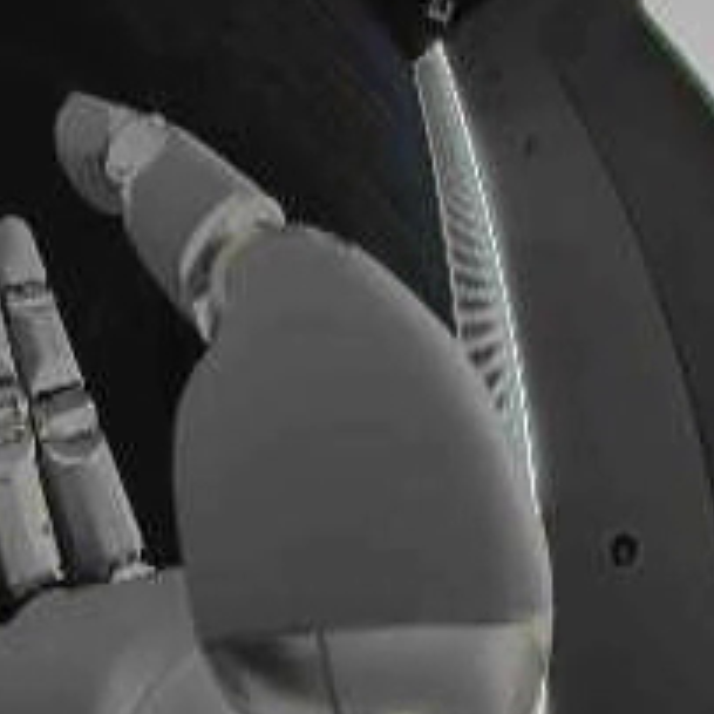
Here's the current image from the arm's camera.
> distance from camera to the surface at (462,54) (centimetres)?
Approx. 262.8 centimetres
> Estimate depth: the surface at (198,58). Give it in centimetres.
Approx. 109.1 centimetres
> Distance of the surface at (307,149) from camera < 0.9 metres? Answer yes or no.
No
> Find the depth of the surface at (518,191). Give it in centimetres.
Approx. 205.3 centimetres
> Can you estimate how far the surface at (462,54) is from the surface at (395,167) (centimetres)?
Approx. 101.6 centimetres
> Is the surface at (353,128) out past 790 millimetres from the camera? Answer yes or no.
Yes
